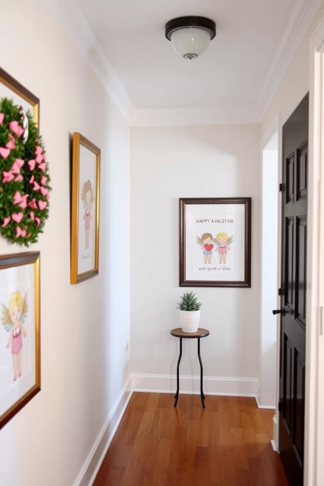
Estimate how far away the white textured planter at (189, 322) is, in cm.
358.2
